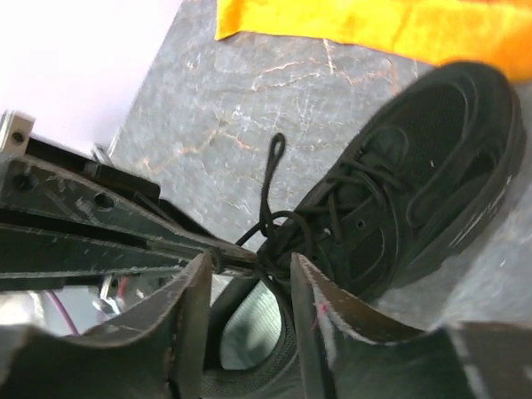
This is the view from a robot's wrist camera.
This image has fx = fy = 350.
Ignoring sideways offset, the shoe near column 418, row 184 is ahead of the fingertips along the gripper's axis by 53 mm.
For alignment with the shoe near column 418, row 184, the direction of travel is right.
